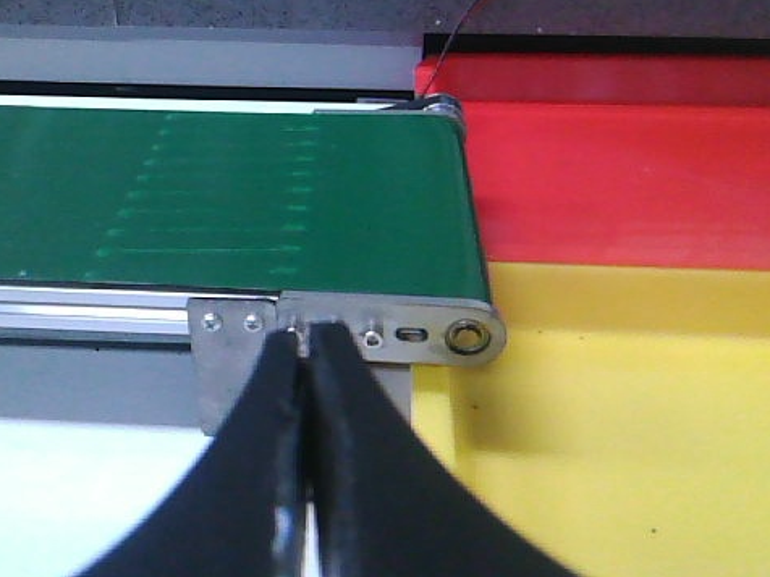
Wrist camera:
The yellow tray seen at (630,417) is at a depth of 32.3 cm.
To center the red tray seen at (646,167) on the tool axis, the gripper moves 20.7 cm to the right and 10.0 cm down.
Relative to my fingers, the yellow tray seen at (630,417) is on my right.
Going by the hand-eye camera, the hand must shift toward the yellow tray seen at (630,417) down.
